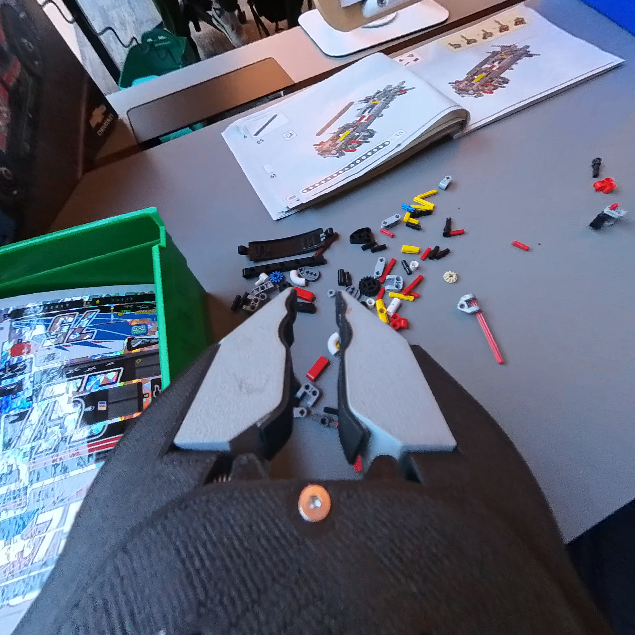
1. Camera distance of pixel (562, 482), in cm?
~19.4cm
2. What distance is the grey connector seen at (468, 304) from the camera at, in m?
~0.252m
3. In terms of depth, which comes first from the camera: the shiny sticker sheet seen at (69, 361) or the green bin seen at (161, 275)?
the green bin
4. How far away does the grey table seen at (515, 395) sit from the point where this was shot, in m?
~0.220m
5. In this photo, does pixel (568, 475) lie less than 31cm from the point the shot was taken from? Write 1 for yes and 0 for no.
1
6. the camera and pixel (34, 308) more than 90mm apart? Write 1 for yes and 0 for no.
1
